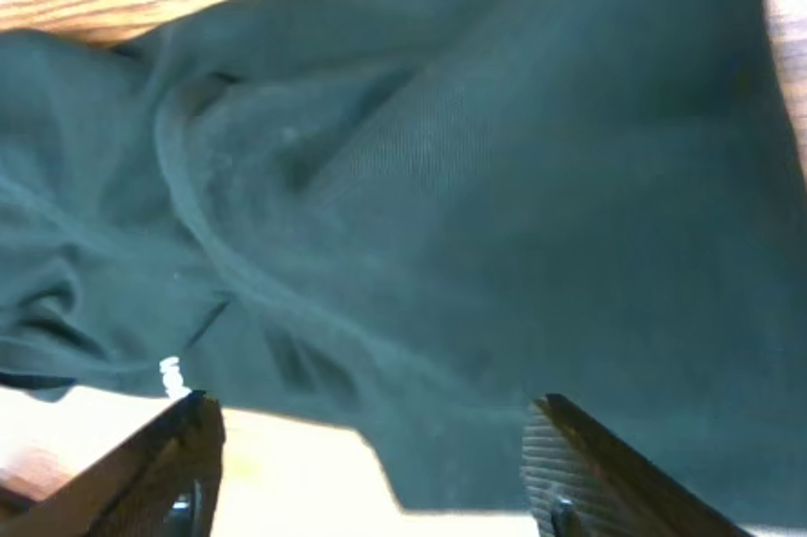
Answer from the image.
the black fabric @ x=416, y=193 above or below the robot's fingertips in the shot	above
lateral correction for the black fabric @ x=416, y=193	right
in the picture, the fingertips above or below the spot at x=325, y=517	above
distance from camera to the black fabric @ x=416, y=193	0.17 m
